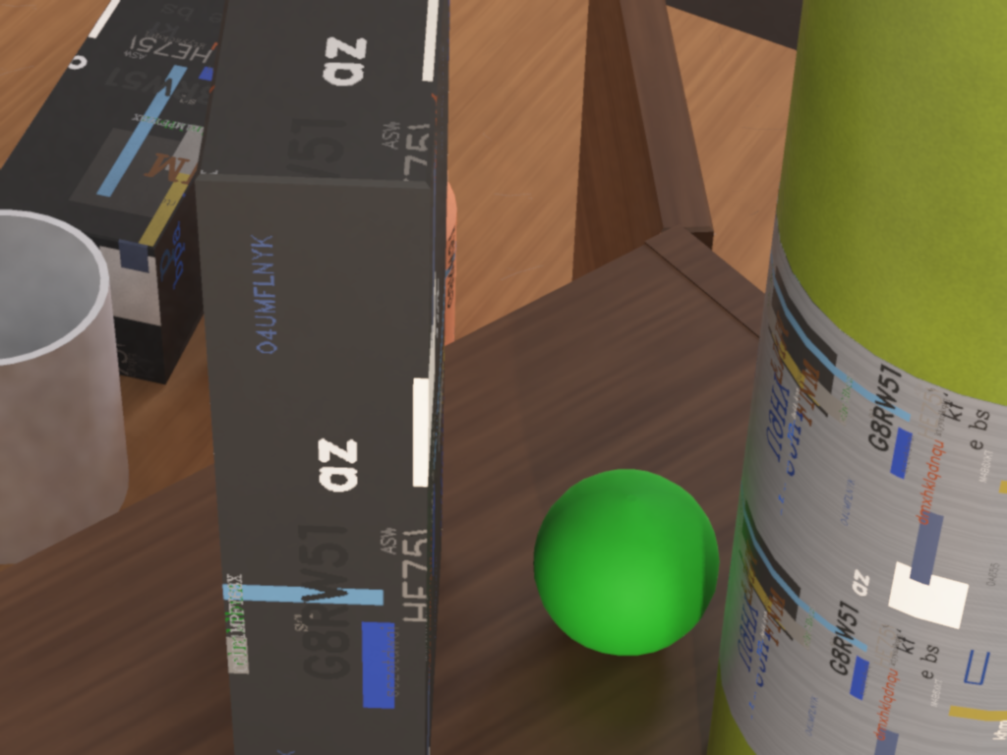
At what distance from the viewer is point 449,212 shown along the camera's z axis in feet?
3.299

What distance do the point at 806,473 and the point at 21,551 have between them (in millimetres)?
579

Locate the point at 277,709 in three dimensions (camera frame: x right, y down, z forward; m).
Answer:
(-0.042, 0.062, 0.504)

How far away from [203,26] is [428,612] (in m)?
0.647

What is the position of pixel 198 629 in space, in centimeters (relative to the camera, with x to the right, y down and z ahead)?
(-6.6, 5.5, 58.4)

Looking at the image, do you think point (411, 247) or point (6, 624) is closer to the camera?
point (411, 247)

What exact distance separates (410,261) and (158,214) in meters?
0.610

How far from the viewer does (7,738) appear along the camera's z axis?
0.561 metres

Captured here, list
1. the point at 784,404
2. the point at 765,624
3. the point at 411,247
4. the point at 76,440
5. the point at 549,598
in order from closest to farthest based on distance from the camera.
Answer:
the point at 411,247 < the point at 784,404 < the point at 765,624 < the point at 549,598 < the point at 76,440

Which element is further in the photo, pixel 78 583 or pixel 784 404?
pixel 78 583

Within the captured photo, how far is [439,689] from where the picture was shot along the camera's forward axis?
1.882 ft

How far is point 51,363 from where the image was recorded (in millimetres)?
930

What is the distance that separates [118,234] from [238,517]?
56.1cm

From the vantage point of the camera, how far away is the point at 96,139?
1054mm

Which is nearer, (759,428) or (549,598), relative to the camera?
(759,428)

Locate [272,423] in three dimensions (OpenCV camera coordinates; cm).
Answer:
(-3.9, 0.8, 45.1)

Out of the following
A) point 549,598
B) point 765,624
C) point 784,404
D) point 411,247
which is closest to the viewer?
point 411,247

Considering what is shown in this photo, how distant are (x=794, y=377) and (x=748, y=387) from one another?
7.62 inches

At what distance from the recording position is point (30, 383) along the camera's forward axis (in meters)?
0.931

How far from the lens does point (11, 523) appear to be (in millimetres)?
975

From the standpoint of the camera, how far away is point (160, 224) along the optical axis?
101.9cm

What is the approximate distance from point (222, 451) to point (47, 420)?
50.3cm

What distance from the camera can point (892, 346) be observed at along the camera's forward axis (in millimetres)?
422
